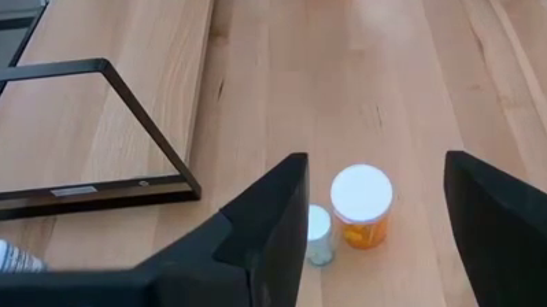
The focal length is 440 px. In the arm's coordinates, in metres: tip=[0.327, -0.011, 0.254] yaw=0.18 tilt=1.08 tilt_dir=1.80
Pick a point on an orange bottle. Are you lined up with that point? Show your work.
Orange bottle: at (362, 204)
Spot straight below the gripper: below the image
Offset right in the image: about -0.012 m
Offset up in the image: about 0.093 m
Image right, in the arm's axes = (cos(yaw), sin(yaw)) = (cos(0.18), sin(0.18)) = (0.984, 0.179)
Image up, in the arm's axes = (-sin(yaw), cos(yaw)) = (-0.179, 0.984)
Move = offset right * image right + offset up * image up = -0.012 * (0.984, 0.179) + 0.093 * (-0.179, 0.984) = (-0.028, 0.089) m
Target = tip + move = (0.327, -0.011) + (-0.028, 0.089) = (0.299, 0.078) m
Length of the move = sqrt((-0.028)^2 + 0.089^2) = 0.093 m
Lined up (within 0.02 m)? 0.093 >= 0.02, so no
